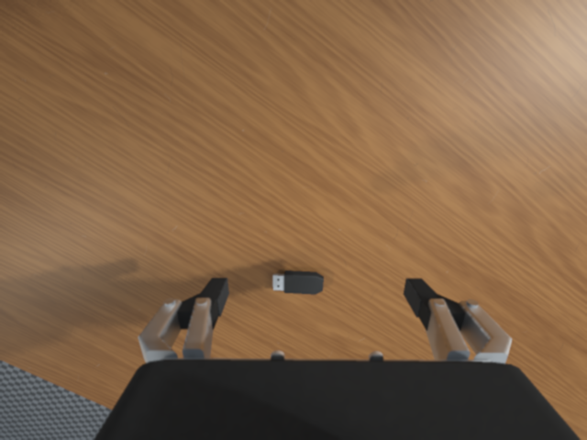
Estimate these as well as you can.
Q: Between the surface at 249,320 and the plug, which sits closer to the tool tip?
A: plug
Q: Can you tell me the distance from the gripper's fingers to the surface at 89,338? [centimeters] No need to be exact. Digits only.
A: 25
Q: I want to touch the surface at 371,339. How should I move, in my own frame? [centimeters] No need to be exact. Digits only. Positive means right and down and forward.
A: [6, 10, 6]
